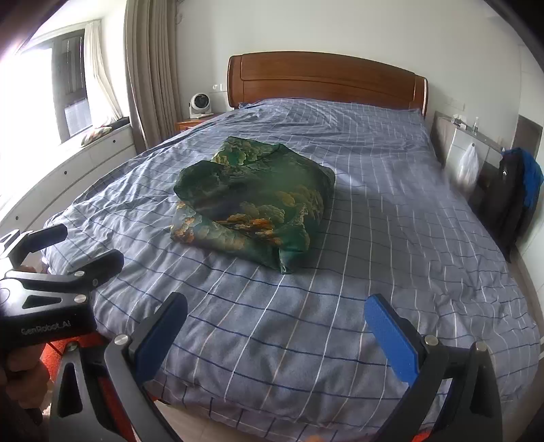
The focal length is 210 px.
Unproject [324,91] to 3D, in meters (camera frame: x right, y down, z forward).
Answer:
(0.453, -1.291, 1.551)

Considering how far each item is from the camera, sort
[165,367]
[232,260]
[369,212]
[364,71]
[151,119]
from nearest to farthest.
1. [165,367]
2. [232,260]
3. [369,212]
4. [364,71]
5. [151,119]

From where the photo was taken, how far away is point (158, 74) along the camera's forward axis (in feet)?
5.356

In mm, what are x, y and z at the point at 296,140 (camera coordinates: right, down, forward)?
(104, -458, 958)

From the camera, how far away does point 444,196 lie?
2.001 ft

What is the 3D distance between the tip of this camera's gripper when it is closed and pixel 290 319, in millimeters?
176

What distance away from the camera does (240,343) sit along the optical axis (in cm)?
25.4

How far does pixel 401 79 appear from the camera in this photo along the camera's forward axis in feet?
4.160

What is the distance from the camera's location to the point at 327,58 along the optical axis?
1355mm

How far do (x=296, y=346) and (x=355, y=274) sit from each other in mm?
168

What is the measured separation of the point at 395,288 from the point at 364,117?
61.13 inches

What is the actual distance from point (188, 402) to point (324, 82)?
84.22 inches

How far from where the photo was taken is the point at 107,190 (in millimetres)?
605

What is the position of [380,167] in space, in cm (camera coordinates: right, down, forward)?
(42.8, -26.7, 74.1)

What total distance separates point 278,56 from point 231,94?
649 millimetres

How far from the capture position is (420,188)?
633mm

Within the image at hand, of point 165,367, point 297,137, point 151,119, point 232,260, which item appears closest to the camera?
point 165,367

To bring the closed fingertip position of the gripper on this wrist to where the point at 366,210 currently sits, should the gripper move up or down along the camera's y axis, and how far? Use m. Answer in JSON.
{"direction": "up", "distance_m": 0.094}

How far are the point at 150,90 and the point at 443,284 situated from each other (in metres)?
2.820

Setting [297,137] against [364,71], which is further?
[364,71]

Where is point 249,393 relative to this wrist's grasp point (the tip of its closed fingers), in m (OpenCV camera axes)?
(-0.033, 0.160, 0.070)

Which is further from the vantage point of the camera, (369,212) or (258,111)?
(258,111)

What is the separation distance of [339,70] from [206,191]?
6.251ft

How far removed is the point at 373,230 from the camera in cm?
43.6

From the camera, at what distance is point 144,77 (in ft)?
4.823

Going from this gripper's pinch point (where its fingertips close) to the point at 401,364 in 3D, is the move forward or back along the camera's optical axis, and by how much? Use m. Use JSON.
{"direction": "back", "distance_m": 0.068}
